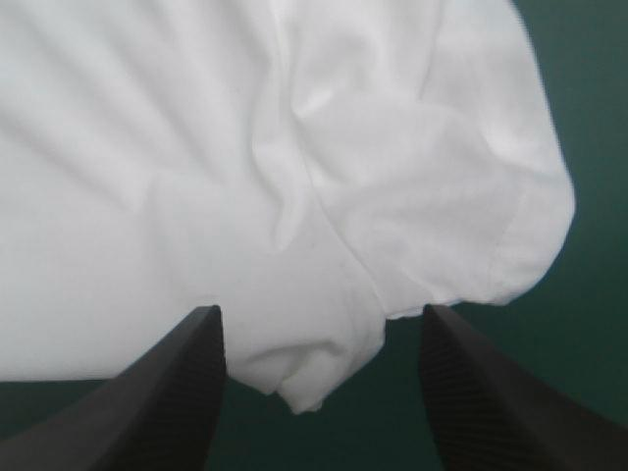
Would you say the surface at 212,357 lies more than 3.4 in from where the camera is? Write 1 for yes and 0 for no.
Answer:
1
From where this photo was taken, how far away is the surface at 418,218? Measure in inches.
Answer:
8.2
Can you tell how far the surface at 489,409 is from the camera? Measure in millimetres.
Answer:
79
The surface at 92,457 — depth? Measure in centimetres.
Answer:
6.1
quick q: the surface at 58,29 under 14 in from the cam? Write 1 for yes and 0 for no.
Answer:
1
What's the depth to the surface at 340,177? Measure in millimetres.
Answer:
207
